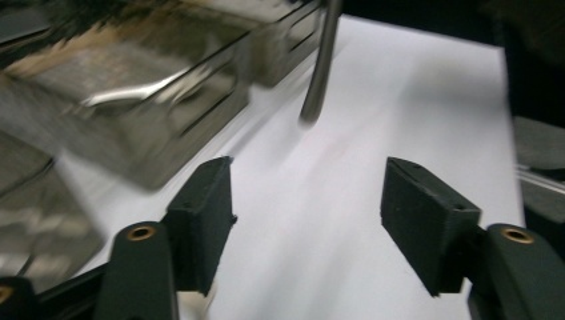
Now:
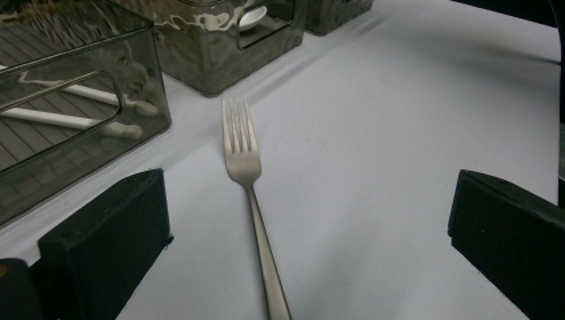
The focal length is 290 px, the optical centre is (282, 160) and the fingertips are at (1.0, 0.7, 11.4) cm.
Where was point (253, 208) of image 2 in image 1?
out of view
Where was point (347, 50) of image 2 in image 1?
[297, 103]
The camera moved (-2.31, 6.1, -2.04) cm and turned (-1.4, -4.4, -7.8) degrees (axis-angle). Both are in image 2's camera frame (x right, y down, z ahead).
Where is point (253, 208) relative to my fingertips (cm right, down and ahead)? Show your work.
Same point in image 1: out of view, so can't triangulate
Depth by eye ≈ 17.7 cm
Right of the camera = (x − centre x) × depth ÷ focal length = (253 − 282) × 17.7 ÷ 290 = -1.8 cm
Down from the camera = (y − centre y) × depth ÷ focal length = (208 − 160) × 17.7 ÷ 290 = 2.9 cm
Offset = (right, down, depth) − fingertips = (-1.8, 2.9, 17.7) − (1.0, 0.7, 11.4) = (-2.8, 2.2, 6.3) cm
If I closed now, would that point be between the fingertips? no
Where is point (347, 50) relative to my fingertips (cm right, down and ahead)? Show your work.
Same point in image 1: (297, 103)
Lens distortion: small
Corrected for the turn = (297, 103) rotated by (1.4, 4.4, 7.8) degrees = (328, 99)
Parallax in y = 99 − 50 = 49 px
Pixels from centre = 99 − 160 = -61 px
Depth = (focal length × move down − pixels from centre × move ahead) ÷ parallax = (290 × 6.1 − (-61) × (-2.04)) ÷ 49 = (1769 − 124.44) ÷ 49 = 1644.56 ÷ 49 = 33.6 cm
Right of the camera = (x − centre x) × depth ÷ focal length = (347 − 282) × 33.6 ÷ 290 = 7.5 cm
Down from the camera = (y − centre y) × depth ÷ focal length = (50 − 160) × 33.6 ÷ 290 = -12.7 cm
Offset = (right, down, depth) − fingertips = (7.5, -12.7, 33.6) − (1.0, 0.7, 11.4) = (6.5, -13.4, 22.2) cm
If I closed now, would that point be between the fingertips? no
